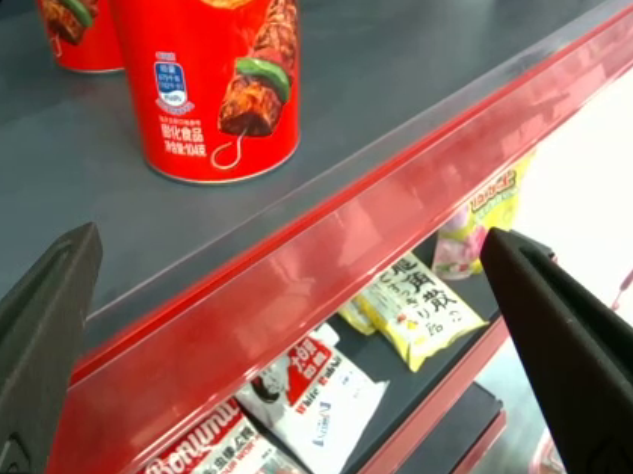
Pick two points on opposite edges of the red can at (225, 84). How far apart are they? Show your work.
Real span ~ 6.2 cm
Edges: (129, 84), (298, 84)
Span in pixels = 298 - 129 = 169 px
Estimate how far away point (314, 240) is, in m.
0.184
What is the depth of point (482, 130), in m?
0.240
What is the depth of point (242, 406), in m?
0.551
